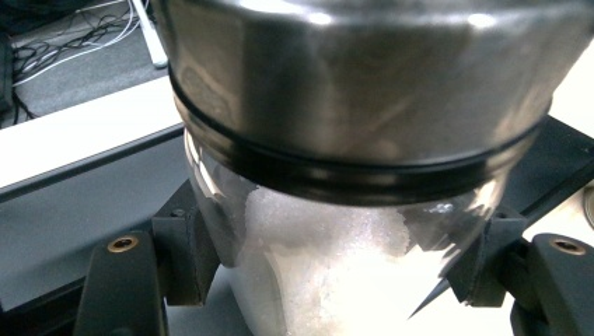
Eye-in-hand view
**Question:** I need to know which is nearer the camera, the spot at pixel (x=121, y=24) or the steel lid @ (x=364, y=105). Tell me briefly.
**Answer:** The steel lid @ (x=364, y=105) is closer.

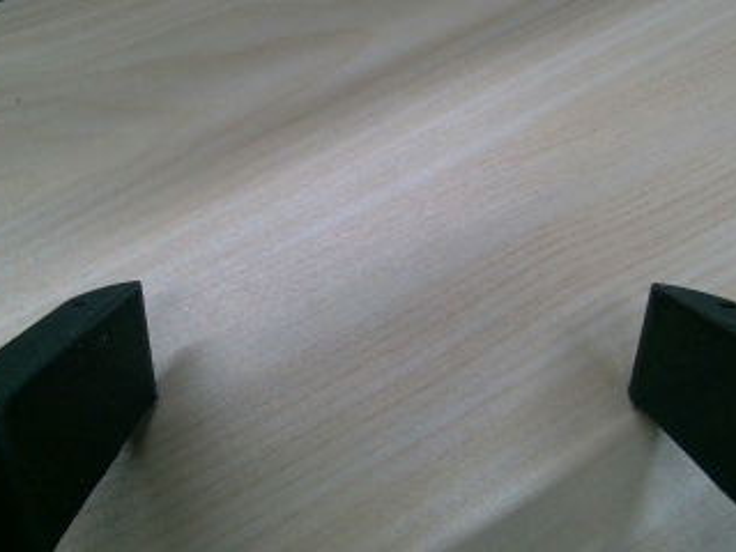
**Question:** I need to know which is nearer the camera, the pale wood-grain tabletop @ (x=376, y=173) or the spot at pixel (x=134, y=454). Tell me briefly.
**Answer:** The spot at pixel (x=134, y=454) is closer.

